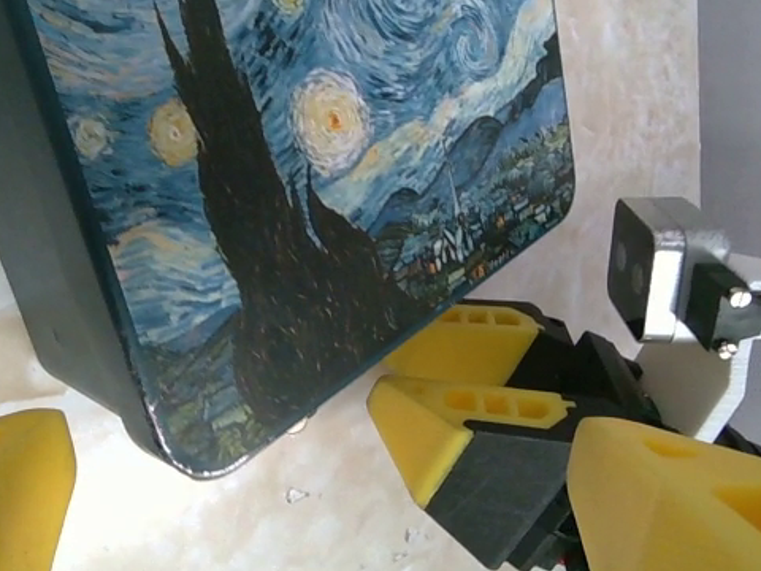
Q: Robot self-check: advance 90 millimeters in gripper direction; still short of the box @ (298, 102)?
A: no
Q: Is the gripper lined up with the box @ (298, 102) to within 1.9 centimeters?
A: no
